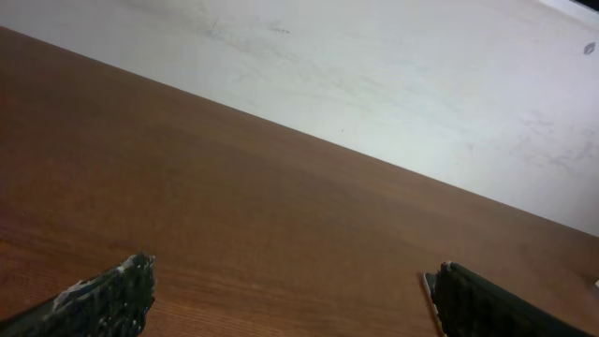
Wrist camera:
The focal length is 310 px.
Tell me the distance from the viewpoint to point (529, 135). Measured from the camera, point (529, 135) is 620 millimetres away.
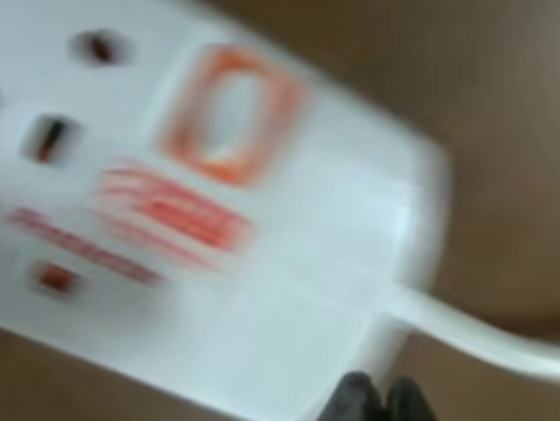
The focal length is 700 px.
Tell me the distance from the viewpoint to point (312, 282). Measured from the camera, point (312, 282) is 136 millimetres away.
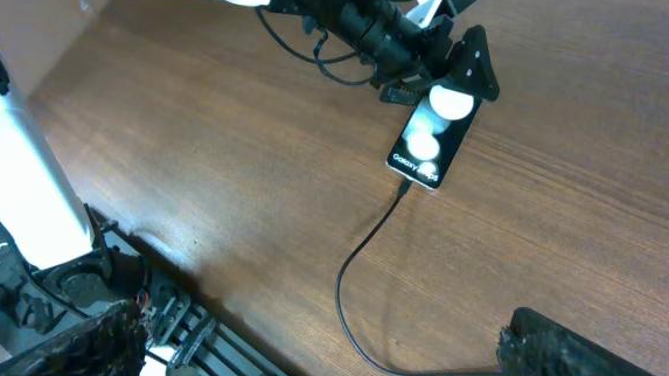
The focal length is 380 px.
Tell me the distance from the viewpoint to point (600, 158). Measured from the camera, point (600, 158) is 419 millimetres away.
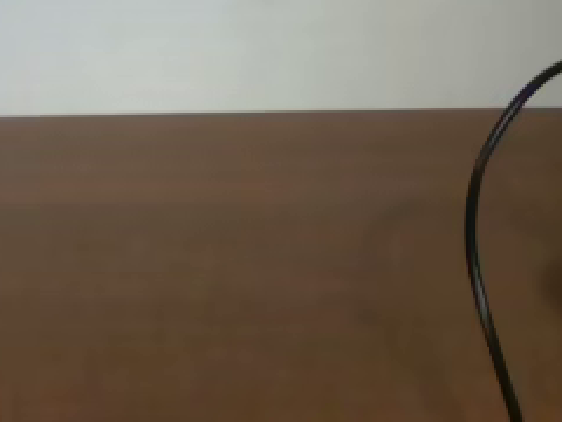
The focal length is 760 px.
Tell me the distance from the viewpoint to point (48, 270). Measured from the camera, point (48, 270) is 453 millimetres away.
